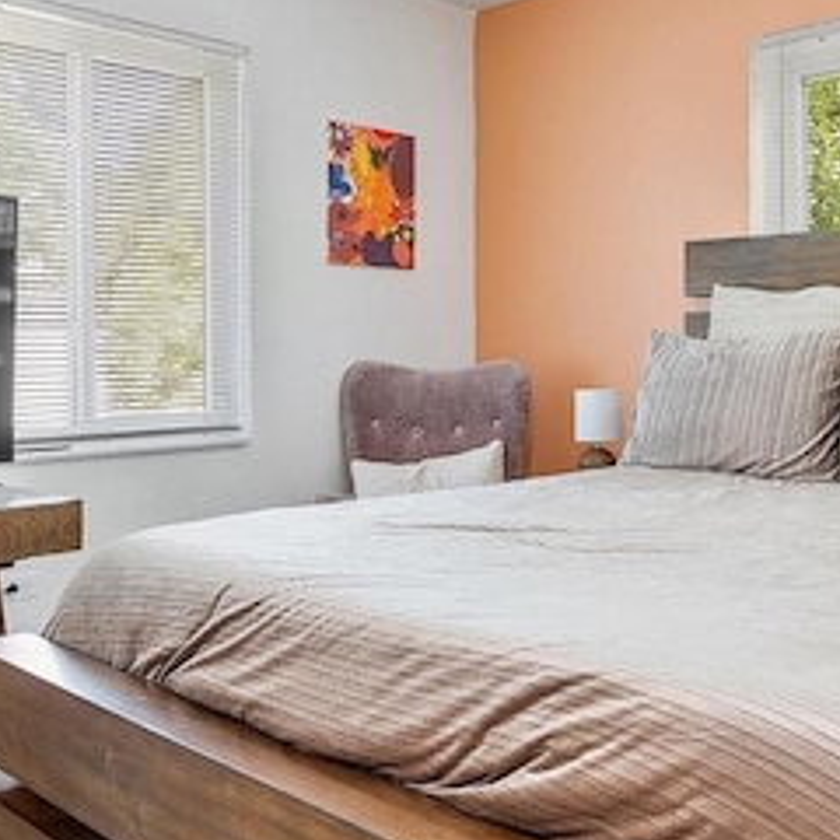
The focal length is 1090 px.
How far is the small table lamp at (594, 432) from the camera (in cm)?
359.8
